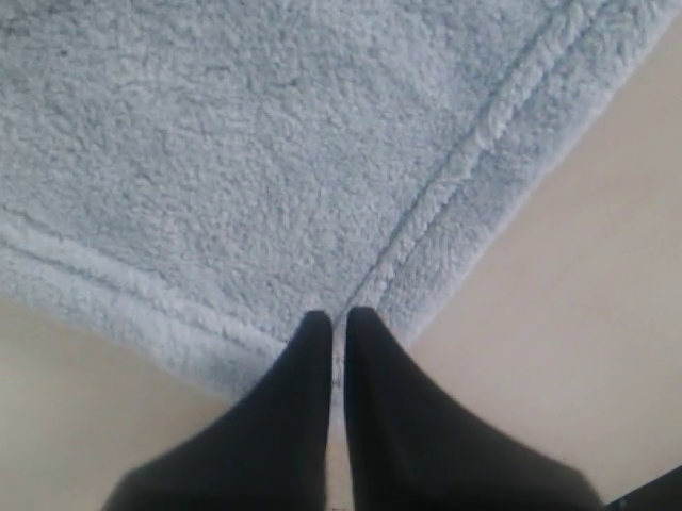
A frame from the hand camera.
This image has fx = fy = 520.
The distance separating the surface at column 157, row 160 and the surface at column 323, row 164 is roughly 3.7 centimeters.
The camera's distance to the surface at column 642, row 399 comes out to 16.7 centimeters.
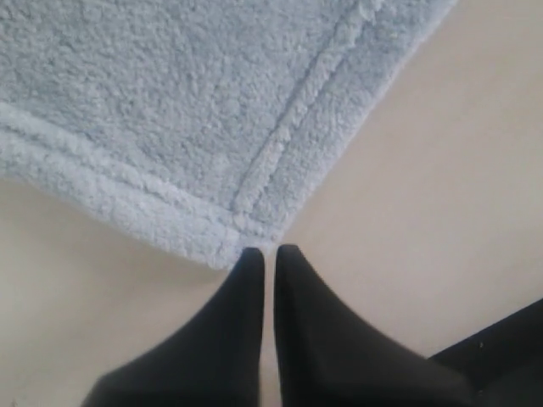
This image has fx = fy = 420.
The distance separating the surface at column 175, row 307 and the surface at column 221, row 156 is roughly 6.7 centimeters.
The camera's distance to the surface at column 14, row 147 comes out to 11.4 centimeters.
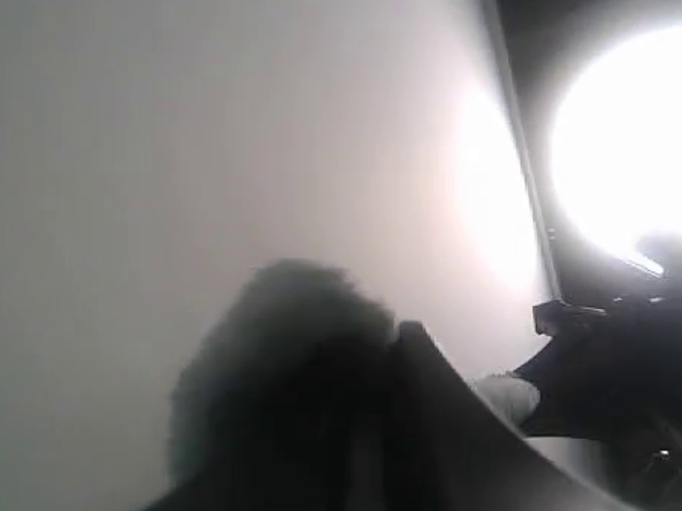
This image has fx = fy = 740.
The distance separating the surface at column 328, row 430 and the surface at column 285, row 472 is roughly 1.1 centimeters.
The camera's distance to the surface at column 430, row 466 comes out to 7.6 centimeters.
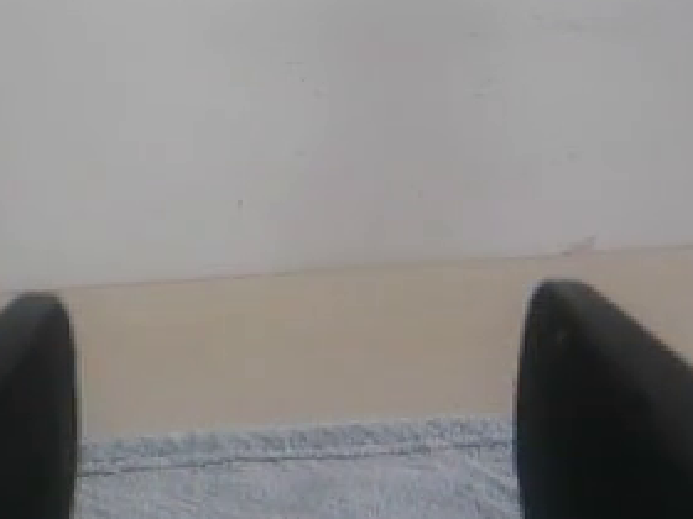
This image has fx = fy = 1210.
The distance separating the surface at column 404, row 211 and the surface at column 476, row 243 is roughly 5.2 centimeters.
The camera's distance to the surface at column 506, row 295 comes out to 70.6 centimeters.
